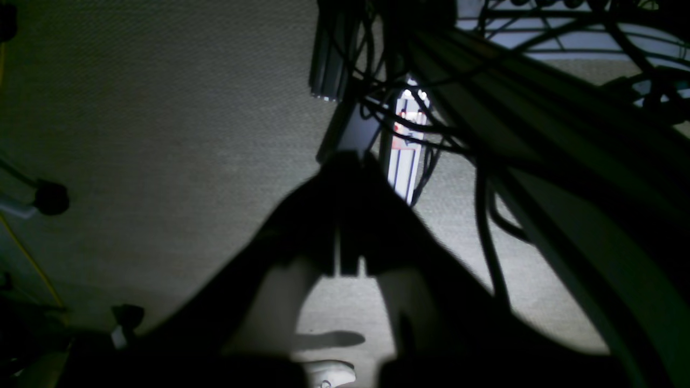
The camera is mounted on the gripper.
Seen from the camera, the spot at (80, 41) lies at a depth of 21.0 inches.
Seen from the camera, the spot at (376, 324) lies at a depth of 40.6 inches.
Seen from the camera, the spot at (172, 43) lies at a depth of 20.9 inches.
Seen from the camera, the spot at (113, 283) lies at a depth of 37.0 inches.
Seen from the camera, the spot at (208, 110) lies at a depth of 23.6 inches.
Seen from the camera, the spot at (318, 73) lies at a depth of 20.7 inches.
